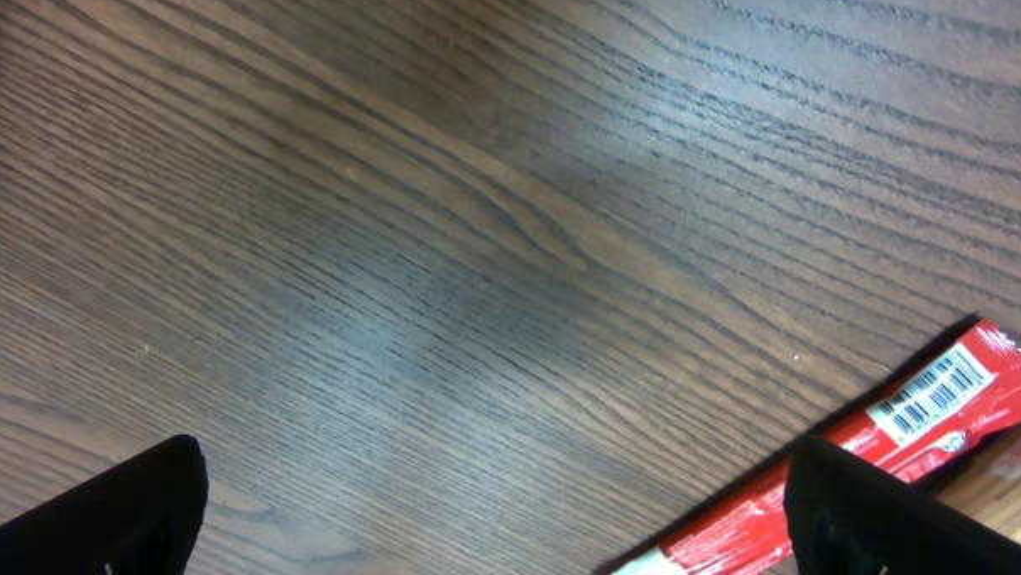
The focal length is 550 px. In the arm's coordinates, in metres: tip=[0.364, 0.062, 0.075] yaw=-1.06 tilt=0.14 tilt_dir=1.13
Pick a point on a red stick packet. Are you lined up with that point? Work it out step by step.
Red stick packet: at (955, 403)
Spot straight below the gripper: (505, 292)
Offset right in the picture ≈ 0.136 m
Offset up in the picture ≈ -0.027 m
Picture right, in the arm's axes = (cos(yaw), sin(yaw)) = (cos(-1.06), sin(-1.06)) = (0.489, -0.872)
Picture up, in the arm's axes = (-sin(yaw), cos(yaw)) = (0.872, 0.489)
Move = offset right × picture right + offset up × picture up = 0.136 × (0.489, -0.872) + (-0.027) × (0.872, 0.489) = (0.043, -0.132) m
New position = tip + move = (0.364, 0.062) + (0.043, -0.132) = (0.407, -0.070) m
Length of the move = √(0.043² + (-0.132)²) = 0.139 m
Lined up (within 0.02 m)? 0.139 ≥ 0.02, so no
